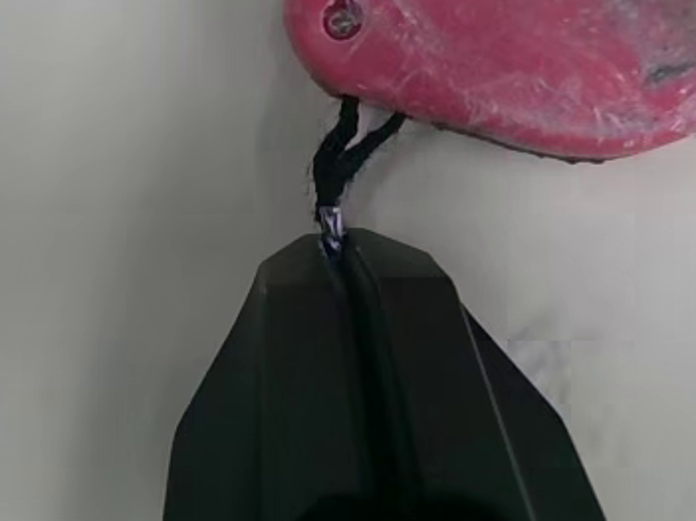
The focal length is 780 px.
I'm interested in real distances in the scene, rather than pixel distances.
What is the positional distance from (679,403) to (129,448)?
73 mm

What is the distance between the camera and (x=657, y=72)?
8.9cm

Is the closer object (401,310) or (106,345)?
(401,310)

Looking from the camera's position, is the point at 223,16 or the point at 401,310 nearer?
the point at 401,310

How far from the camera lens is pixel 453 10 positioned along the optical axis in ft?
0.280

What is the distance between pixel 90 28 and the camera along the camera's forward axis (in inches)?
3.90

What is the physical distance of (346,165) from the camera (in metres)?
0.097

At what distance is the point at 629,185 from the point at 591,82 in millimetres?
22

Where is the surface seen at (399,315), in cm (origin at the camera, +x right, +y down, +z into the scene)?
(0.5, 0.5, 7.6)

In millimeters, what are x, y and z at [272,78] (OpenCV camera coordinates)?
(-10, -24, 100)

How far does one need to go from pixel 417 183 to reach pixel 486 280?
16mm

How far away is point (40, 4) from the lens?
0.323 ft

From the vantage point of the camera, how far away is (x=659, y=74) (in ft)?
0.291

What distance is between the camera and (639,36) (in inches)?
3.46

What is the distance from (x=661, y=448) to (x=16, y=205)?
0.091m

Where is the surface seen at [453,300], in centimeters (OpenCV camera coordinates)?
(1.0, 0.4, 8.2)

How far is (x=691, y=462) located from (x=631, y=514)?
1.0 cm

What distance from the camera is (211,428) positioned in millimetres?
67

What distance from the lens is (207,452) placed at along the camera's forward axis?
0.065 meters
